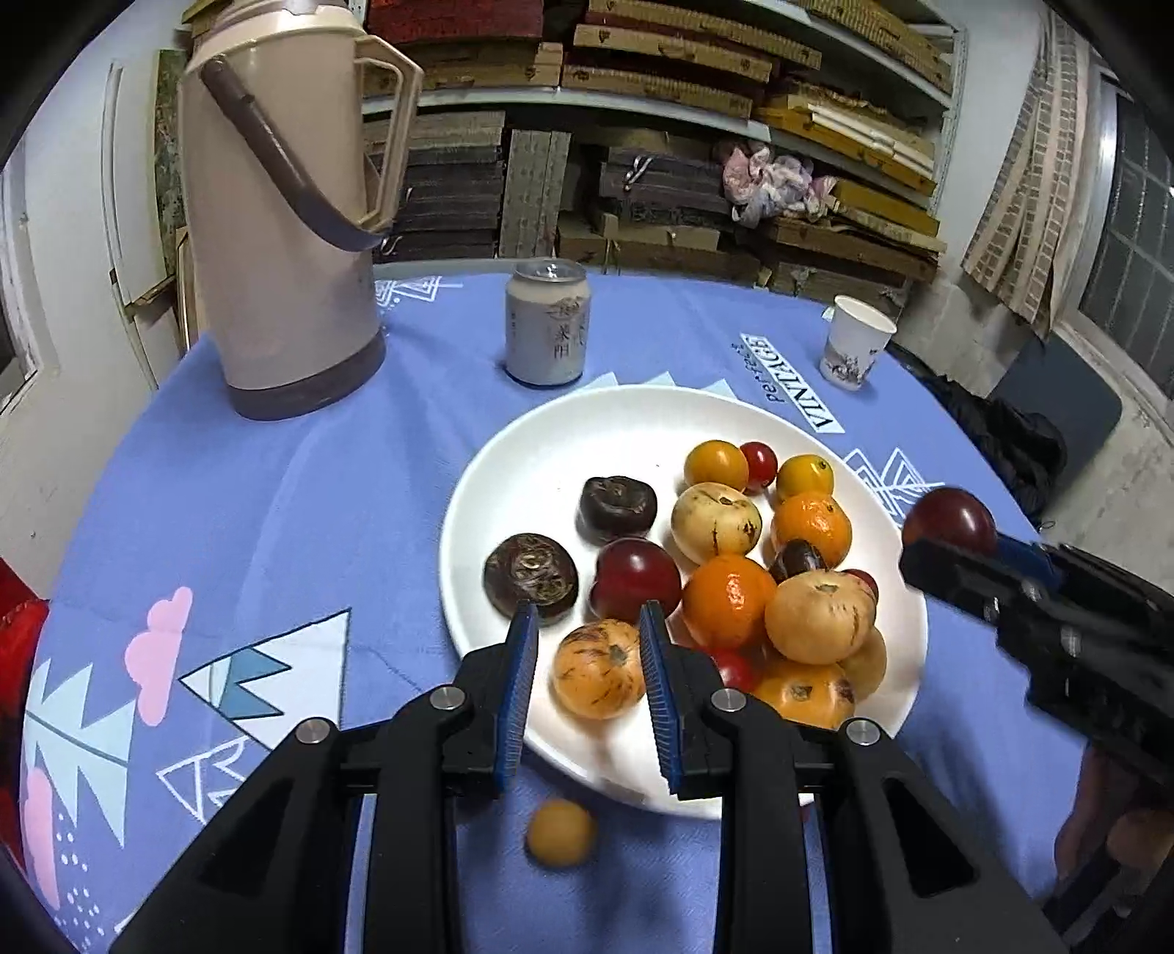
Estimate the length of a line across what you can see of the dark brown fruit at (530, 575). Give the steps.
Real span ≈ 4.2 cm
Endpoints: (483, 569), (578, 582)
Span in the image = sqrt((578 - 483)^2 + (582 - 569)^2) = 96 px
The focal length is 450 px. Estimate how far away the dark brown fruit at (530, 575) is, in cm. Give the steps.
Distance = focal length * real span / span in the image = 450 * 4.2 / 96 = 19.7 cm
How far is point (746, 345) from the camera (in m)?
0.446
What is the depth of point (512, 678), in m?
0.085
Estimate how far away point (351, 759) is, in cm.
6.2
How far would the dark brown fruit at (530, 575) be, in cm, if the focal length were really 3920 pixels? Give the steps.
Distance = focal length * real span / span in the image = 3920 * 4.2 / 96 = 171.5 cm
